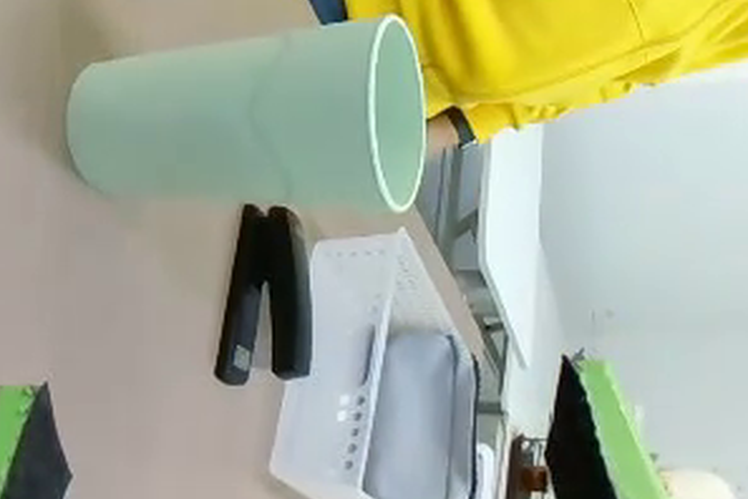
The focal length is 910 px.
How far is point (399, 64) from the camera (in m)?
0.432
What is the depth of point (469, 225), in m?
1.582
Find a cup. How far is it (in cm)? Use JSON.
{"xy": [250, 112], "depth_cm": 38.9}
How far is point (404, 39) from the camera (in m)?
0.417
